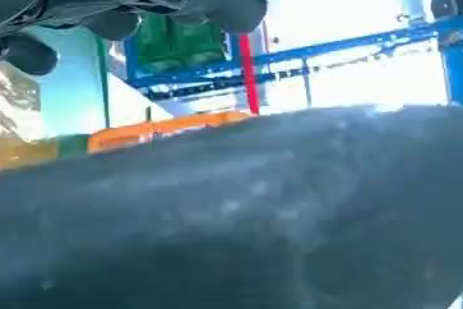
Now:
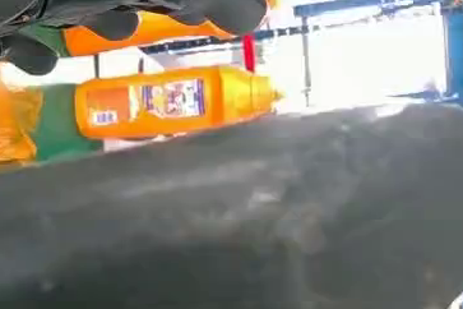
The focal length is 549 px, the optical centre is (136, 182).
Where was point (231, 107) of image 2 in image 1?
hidden
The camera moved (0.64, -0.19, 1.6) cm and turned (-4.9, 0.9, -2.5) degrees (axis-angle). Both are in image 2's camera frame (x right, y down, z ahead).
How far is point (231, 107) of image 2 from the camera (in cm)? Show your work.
In image 1: hidden, so can't triangulate
Depth ≈ 63.1 cm
